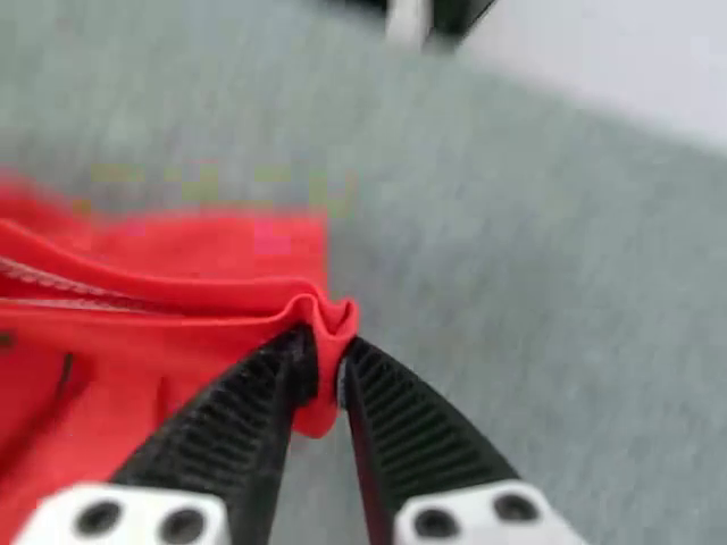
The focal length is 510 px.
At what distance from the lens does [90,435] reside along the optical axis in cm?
19.7

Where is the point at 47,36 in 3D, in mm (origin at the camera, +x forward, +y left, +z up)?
(239, 143, 106)

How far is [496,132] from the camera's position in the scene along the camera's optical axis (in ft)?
0.99

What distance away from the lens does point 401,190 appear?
276 millimetres

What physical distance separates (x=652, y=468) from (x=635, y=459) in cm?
1.3

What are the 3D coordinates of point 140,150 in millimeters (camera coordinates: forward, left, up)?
(240, 100, 54)

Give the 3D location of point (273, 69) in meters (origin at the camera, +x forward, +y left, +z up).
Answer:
(0.268, 0.044, 0.102)

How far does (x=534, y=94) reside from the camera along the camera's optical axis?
1.031ft

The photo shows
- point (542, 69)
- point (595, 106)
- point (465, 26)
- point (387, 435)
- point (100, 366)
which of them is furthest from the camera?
point (465, 26)

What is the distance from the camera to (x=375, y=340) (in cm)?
25.4

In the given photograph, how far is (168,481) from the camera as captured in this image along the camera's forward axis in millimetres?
82

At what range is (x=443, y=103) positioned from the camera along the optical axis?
0.966ft

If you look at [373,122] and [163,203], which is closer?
[163,203]

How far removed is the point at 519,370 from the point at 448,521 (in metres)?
0.21

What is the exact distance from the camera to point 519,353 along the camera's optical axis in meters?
0.28

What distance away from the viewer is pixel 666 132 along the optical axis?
13.42 inches

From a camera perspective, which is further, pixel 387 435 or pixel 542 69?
pixel 542 69

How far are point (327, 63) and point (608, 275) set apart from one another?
20.1 centimetres

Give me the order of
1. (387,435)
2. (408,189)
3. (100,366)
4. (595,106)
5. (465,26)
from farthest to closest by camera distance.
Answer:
(465,26), (595,106), (408,189), (100,366), (387,435)

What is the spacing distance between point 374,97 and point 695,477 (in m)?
0.28

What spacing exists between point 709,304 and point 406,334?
0.20 metres

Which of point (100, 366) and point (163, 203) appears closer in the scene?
point (100, 366)

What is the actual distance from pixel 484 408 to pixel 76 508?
22.3 centimetres
